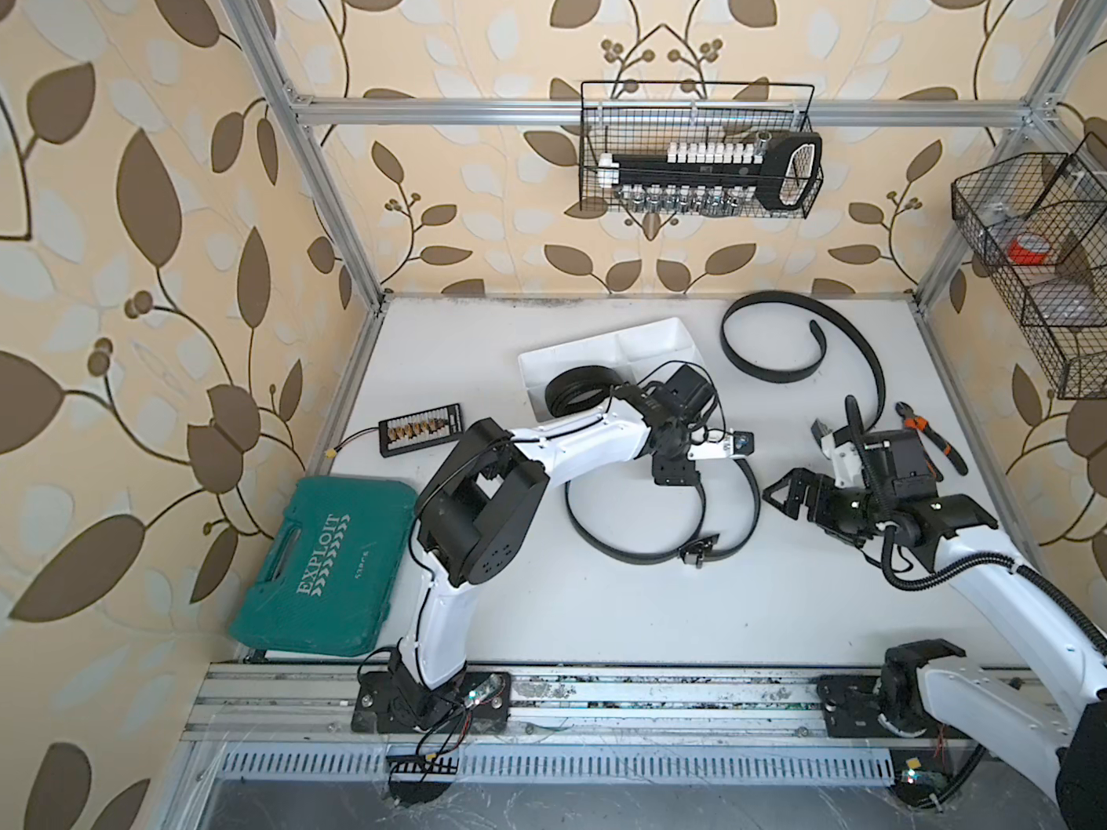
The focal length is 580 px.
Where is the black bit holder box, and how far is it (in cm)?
(441, 426), 101.5 cm
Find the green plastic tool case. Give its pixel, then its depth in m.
(334, 596), 0.803 m
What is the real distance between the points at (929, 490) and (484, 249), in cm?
89.0
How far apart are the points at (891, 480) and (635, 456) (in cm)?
29.2
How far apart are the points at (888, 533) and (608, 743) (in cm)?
44.2
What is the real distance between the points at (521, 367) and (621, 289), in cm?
34.5
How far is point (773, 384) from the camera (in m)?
1.09
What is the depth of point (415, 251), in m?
1.18
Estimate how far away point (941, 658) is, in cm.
65.6
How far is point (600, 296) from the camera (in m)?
1.26
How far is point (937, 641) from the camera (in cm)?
69.0
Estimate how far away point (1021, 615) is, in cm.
49.0
